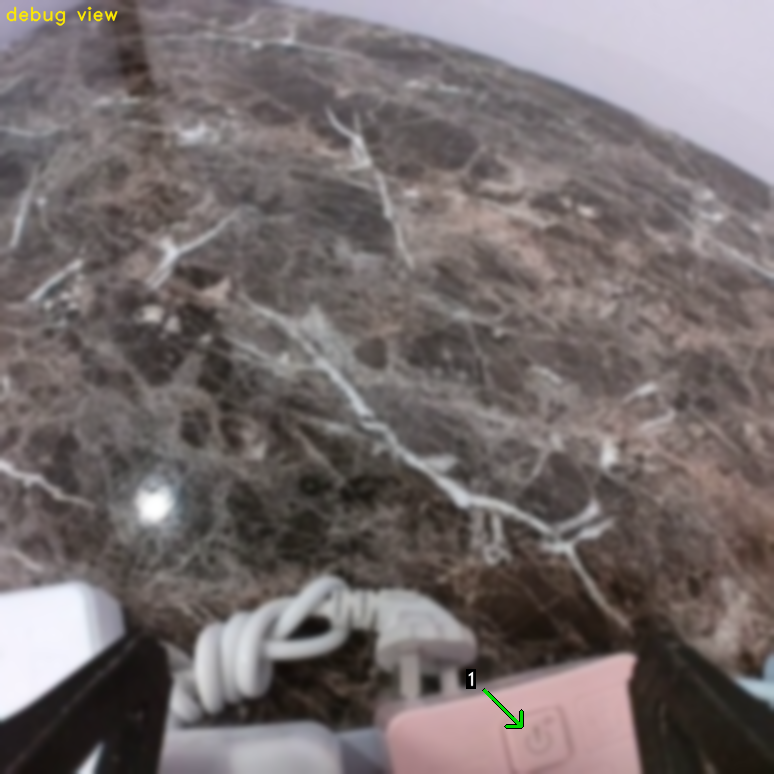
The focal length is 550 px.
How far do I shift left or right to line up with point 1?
2.4 cm to the right.
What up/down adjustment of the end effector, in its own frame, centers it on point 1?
1.6 cm down.
